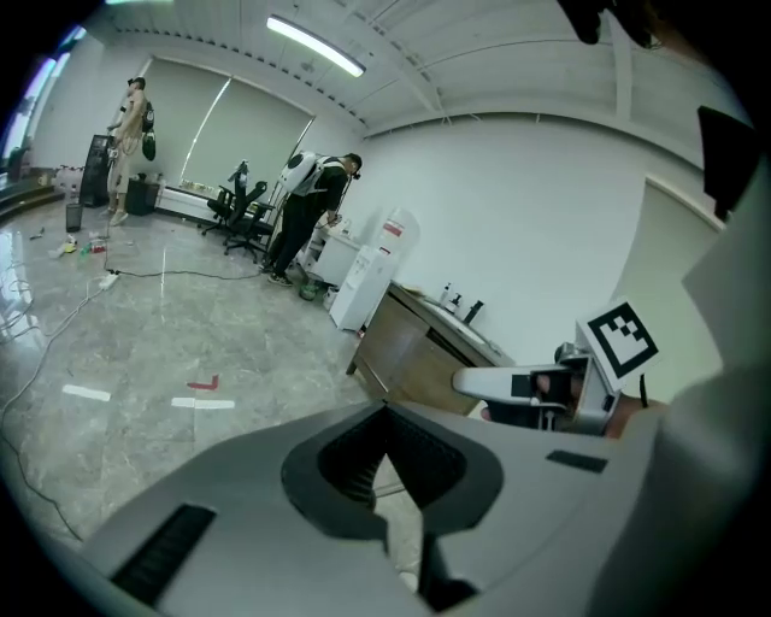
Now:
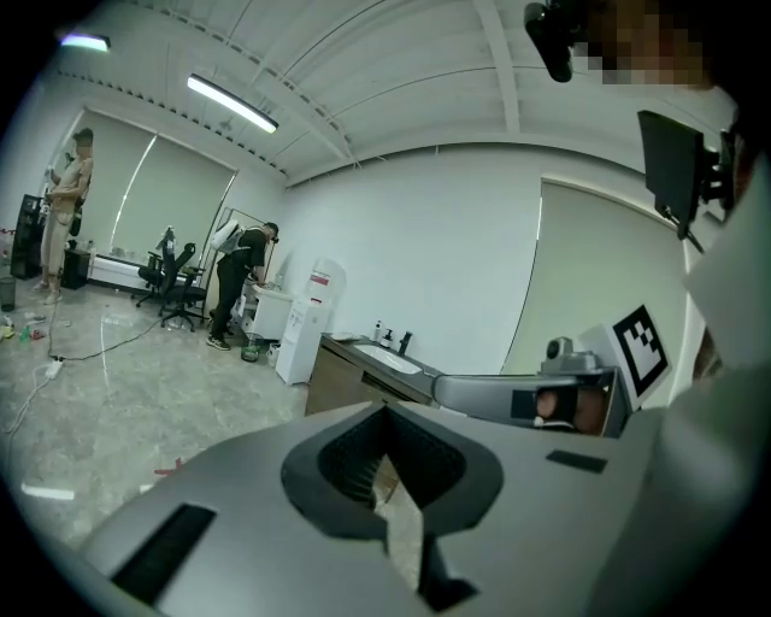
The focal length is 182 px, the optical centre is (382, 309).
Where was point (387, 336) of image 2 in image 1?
[454, 301]
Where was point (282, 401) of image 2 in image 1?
[331, 343]
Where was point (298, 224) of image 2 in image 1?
[373, 174]
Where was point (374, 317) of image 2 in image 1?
[444, 278]
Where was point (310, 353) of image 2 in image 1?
[368, 302]
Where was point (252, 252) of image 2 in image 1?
[329, 193]
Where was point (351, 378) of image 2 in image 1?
[414, 332]
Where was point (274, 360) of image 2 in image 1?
[329, 303]
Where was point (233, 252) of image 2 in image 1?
[307, 194]
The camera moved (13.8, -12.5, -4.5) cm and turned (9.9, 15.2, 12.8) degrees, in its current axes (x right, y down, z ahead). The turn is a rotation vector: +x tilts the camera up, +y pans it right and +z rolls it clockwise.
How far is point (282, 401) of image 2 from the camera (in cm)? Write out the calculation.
In image 1: (331, 343)
Lens distortion: too large to triangulate
Depth by eye: about 139.1 cm
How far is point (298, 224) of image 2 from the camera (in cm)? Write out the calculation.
In image 1: (373, 174)
Lens distortion: too large to triangulate
Depth by eye: about 264.9 cm
